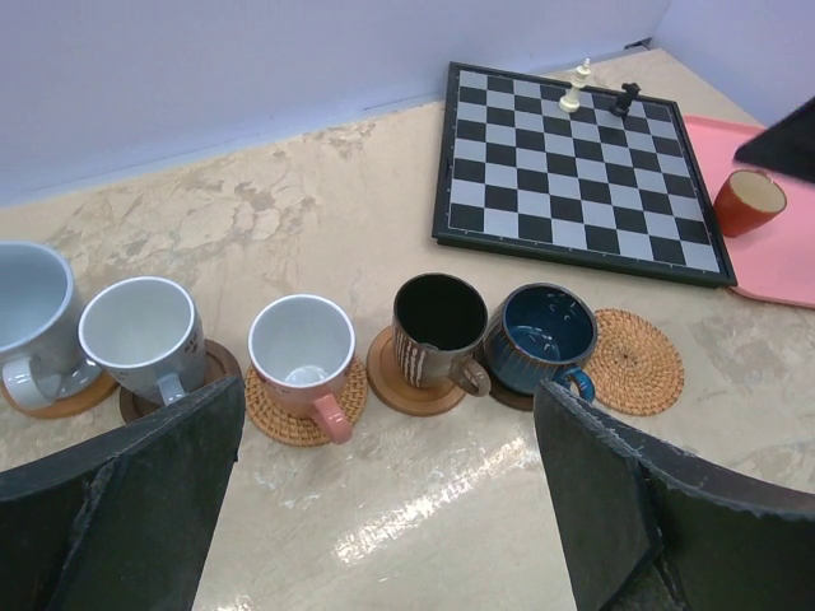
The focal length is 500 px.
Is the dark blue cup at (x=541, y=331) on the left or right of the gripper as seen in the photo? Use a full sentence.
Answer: From the hand's current position, the dark blue cup at (x=541, y=331) is to the right.
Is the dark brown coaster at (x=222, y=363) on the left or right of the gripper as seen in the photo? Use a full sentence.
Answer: From the hand's current position, the dark brown coaster at (x=222, y=363) is to the left.
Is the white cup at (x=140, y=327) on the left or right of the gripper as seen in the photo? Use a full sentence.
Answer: From the hand's current position, the white cup at (x=140, y=327) is to the left.
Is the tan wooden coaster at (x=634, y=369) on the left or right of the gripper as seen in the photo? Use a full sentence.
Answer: From the hand's current position, the tan wooden coaster at (x=634, y=369) is to the right.
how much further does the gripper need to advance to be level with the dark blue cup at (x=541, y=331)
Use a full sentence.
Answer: The forward offset of the dark blue cup at (x=541, y=331) from the gripper's fingertips along the gripper's pointing direction is 19.8 centimetres.
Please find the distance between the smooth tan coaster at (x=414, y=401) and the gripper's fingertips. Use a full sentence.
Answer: The separation between the fingertips and the smooth tan coaster at (x=414, y=401) measures 25.9 centimetres.
